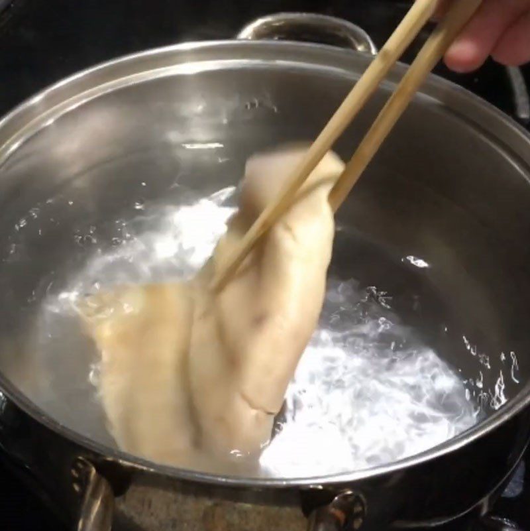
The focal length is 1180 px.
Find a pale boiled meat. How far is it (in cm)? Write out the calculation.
Position in the image: (222, 337)
Opposite edges: (134, 453), (338, 159)
Size in the image = √((338 − 134)² + (453 − 159)²) = 358 px
Real size ≈ 19.0 cm
Depth = focal length × real size ÷ size in the image = 1180 × 19.0 ÷ 358 = 62.6 cm
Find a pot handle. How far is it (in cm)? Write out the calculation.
Position in the image: (310, 31)
Opposite edges: (245, 26), (372, 40)
Size in the image = √((372 − 245)² + (40 − 26)²) = 128 px
Real size ≈ 8.0 cm
Depth = focal length × real size ÷ size in the image = 1180 × 8.0 ÷ 128 = 73.8 cm
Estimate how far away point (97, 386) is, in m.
0.671
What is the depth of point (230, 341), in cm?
61.4
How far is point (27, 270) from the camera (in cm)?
71.5
